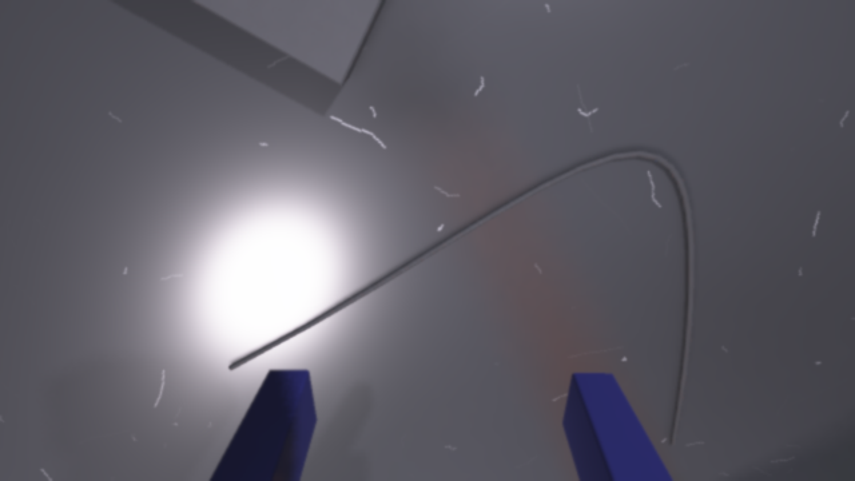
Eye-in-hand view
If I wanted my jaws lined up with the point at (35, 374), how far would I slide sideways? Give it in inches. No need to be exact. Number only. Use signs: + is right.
-9
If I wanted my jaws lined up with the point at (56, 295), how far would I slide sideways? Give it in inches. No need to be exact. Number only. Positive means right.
-7
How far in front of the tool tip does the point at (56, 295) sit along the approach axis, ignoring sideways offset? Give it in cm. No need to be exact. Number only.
12
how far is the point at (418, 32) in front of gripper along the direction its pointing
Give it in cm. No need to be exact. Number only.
13
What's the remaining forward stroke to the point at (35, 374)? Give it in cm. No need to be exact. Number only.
12
